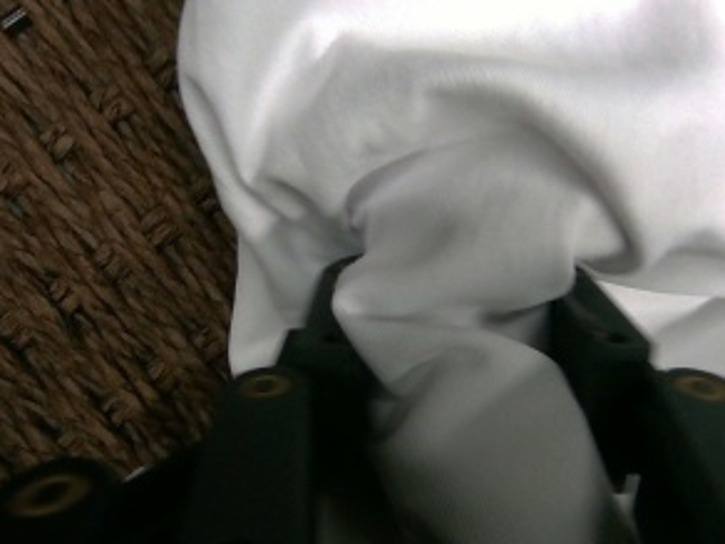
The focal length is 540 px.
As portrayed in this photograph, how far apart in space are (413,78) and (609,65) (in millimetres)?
31

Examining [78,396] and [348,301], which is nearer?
[348,301]

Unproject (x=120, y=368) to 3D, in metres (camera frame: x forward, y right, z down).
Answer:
(0.119, -0.051, 0.021)

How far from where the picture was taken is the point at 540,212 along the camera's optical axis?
0.084 meters

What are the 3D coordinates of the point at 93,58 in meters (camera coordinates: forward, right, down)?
(0.109, -0.053, -0.042)

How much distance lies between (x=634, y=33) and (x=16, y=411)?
13.8 cm

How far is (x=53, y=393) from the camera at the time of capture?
0.390 feet

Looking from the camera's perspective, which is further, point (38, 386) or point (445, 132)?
point (38, 386)

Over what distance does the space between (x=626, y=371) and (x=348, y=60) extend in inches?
2.43

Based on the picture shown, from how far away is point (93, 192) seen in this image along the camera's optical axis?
0.113 meters

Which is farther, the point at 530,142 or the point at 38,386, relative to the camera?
the point at 38,386

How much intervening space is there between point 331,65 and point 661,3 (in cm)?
6.4

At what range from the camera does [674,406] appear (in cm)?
6.4

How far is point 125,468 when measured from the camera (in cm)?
12.2

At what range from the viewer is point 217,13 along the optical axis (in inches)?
3.18

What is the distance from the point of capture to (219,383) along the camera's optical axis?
12.0 cm

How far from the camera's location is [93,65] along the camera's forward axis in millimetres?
109

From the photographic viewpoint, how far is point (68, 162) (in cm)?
11.2

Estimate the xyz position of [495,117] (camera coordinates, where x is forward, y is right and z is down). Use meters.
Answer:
(0.085, 0.021, -0.025)

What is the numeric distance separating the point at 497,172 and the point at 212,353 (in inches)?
2.85
